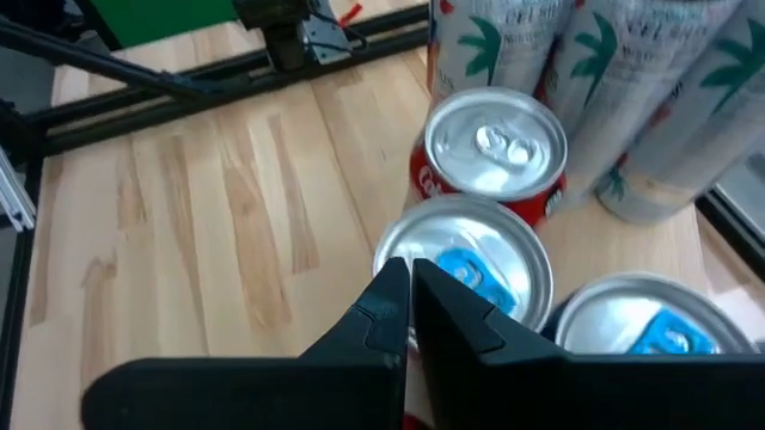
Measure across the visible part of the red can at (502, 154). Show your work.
True span: about 5.6 cm
Edges: (418, 138), (563, 166)
Span in the image = sqrt((563 - 418)^2 + (166 - 138)^2) = 148 px
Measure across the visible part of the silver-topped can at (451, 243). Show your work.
True span: about 5.0 cm
Edges: (392, 223), (552, 279)
Span in the image = sqrt((552 - 392)^2 + (279 - 223)^2) = 170 px
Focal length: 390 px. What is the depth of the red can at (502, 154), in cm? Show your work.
Distance = focal length * true span / span in the image = 390 * 5.6 / 148 = 14.8 cm
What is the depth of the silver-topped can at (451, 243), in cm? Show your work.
Distance = focal length * true span / span in the image = 390 * 5.0 / 170 = 11.5 cm
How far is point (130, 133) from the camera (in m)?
0.532
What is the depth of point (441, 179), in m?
0.147
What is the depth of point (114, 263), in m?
0.435
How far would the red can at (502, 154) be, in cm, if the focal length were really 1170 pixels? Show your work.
Distance = focal length * true span / span in the image = 1170 * 5.6 / 148 = 44.3 cm
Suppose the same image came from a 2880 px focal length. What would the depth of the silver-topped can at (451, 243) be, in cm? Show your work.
Distance = focal length * true span / span in the image = 2880 * 5.0 / 170 = 84.7 cm
